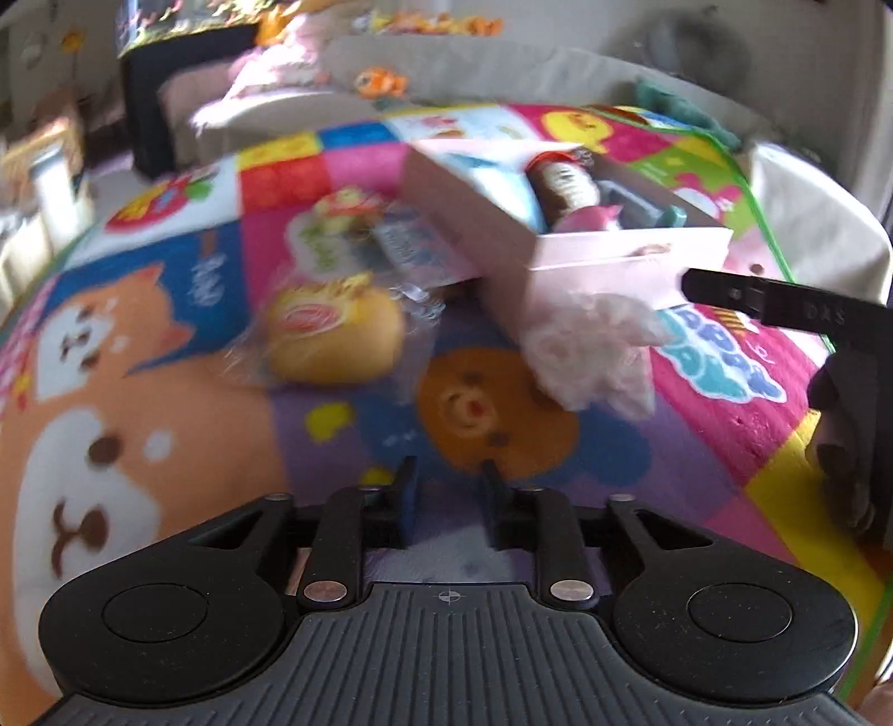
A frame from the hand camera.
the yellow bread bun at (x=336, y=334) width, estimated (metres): 0.066
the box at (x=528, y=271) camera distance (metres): 0.204
